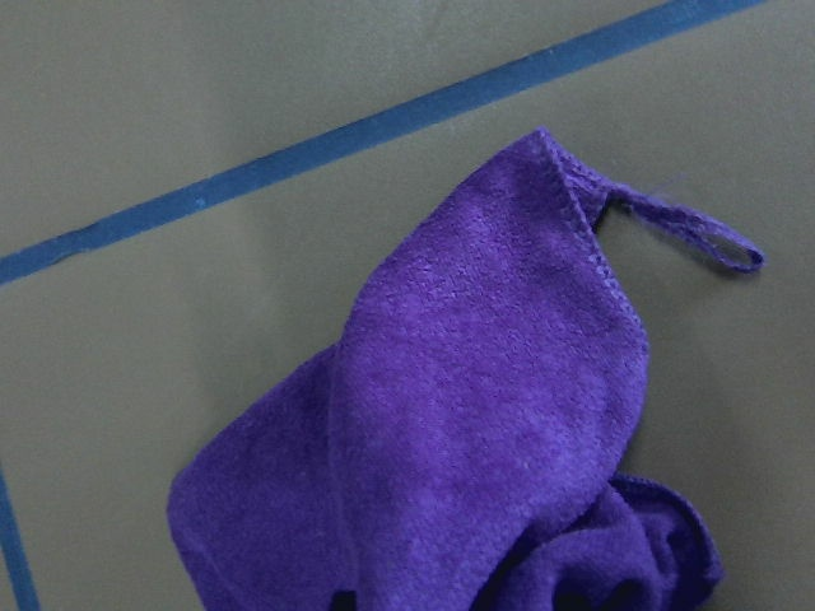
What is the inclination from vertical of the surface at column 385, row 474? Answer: 54°
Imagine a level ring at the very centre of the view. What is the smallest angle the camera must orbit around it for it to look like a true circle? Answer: 10°
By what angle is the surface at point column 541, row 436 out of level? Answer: 45°
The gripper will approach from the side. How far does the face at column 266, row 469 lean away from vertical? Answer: 86°
